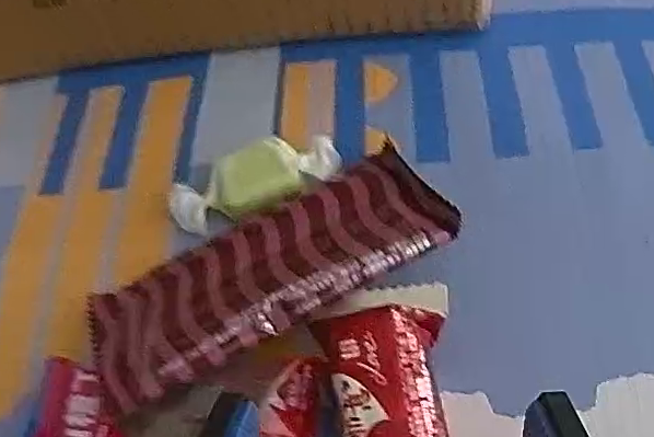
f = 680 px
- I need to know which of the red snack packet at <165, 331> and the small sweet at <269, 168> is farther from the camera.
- the small sweet
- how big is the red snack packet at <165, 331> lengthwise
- around 3.8 inches
